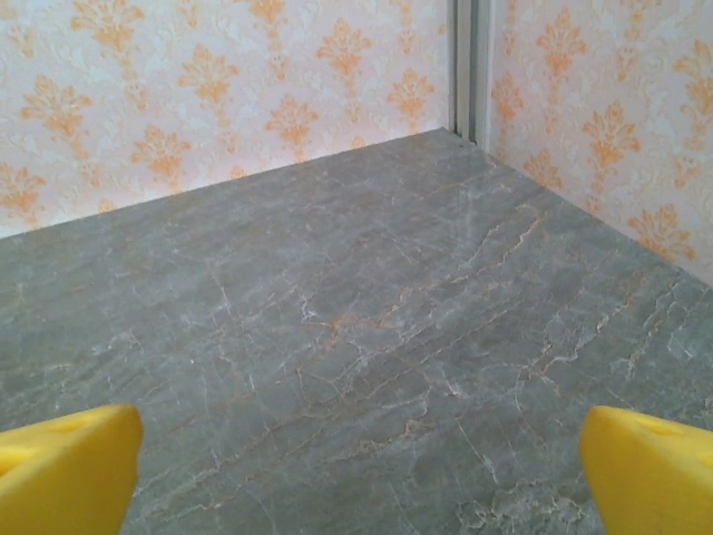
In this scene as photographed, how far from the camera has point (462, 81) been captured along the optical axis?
19.52 inches

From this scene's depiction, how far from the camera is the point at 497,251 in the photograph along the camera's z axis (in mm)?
302

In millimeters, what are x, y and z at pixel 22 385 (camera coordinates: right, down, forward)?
(-198, 71, 253)

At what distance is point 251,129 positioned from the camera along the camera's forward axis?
0.47 meters

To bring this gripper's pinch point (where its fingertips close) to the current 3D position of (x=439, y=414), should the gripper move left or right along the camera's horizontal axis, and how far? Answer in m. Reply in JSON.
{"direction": "right", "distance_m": 0.037}

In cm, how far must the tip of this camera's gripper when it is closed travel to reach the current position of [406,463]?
10.9

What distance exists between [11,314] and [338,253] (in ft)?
0.79

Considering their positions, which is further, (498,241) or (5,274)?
(5,274)

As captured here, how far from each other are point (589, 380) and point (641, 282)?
0.292 feet

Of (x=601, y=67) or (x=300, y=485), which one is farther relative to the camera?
(x=601, y=67)

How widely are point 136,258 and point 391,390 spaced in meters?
0.25

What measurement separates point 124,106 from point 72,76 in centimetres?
4.6

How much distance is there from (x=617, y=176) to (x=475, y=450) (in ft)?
0.93

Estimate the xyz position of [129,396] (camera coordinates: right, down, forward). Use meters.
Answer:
(-0.127, 0.072, 0.237)

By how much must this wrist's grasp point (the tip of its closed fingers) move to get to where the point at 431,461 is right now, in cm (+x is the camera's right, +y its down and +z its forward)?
(3.0, 5.0, 9.4)

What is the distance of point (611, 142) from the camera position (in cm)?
36.0

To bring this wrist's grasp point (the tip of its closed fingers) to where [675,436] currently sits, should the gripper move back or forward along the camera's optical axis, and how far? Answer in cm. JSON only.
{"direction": "back", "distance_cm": 1.7}

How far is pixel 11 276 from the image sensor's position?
1.163 feet

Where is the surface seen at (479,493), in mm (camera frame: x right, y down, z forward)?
(48, 92, 174)

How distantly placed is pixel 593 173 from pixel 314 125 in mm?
290

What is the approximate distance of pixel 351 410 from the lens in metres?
0.21

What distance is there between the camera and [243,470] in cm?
19.4

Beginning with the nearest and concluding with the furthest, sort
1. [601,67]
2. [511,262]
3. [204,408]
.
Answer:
[204,408] → [511,262] → [601,67]

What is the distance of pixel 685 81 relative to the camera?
0.920 ft

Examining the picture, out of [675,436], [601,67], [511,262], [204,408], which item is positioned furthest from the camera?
[601,67]

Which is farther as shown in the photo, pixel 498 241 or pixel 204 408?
pixel 498 241

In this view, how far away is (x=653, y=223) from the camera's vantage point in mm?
339
